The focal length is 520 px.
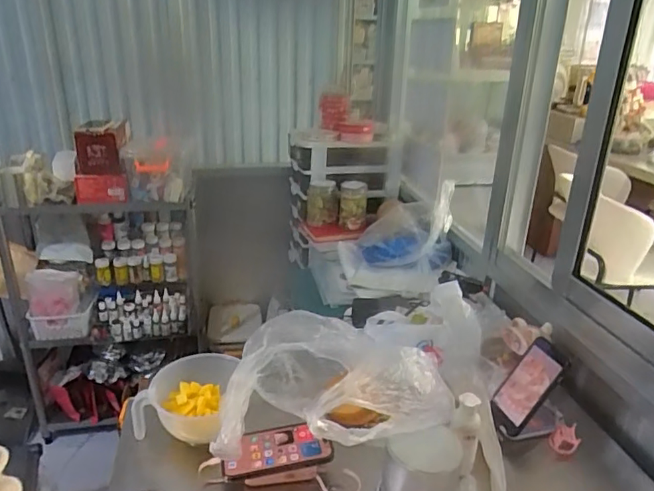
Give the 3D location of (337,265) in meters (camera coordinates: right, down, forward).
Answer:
(0.029, 0.058, 1.489)

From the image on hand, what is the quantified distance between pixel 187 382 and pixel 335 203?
889 mm

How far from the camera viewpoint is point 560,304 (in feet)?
3.439

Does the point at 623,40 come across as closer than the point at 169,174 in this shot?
Yes

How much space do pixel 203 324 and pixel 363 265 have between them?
0.608 m

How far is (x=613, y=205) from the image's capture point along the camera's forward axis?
2.050m

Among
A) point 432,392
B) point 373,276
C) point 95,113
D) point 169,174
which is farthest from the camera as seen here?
point 95,113

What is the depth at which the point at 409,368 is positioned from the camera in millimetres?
683

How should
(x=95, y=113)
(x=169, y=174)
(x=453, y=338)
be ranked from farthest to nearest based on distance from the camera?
(x=95, y=113) → (x=169, y=174) → (x=453, y=338)

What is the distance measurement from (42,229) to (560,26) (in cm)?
158.9

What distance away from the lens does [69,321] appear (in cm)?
164.0

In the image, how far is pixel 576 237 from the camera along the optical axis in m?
0.940

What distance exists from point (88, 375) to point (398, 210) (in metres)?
1.131

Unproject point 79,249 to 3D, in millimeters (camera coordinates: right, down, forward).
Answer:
(-817, 14, 1728)

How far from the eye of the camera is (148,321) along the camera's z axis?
65.45 inches

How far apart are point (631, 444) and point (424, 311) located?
390mm

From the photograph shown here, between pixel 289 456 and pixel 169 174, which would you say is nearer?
pixel 289 456

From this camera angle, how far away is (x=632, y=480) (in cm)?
81.8

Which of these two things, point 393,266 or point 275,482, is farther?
point 393,266

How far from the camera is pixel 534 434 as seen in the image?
84.2 centimetres

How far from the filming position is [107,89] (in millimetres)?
2518

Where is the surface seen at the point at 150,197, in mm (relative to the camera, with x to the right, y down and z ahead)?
(-558, -152, 1651)

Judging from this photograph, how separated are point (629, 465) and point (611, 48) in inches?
25.50
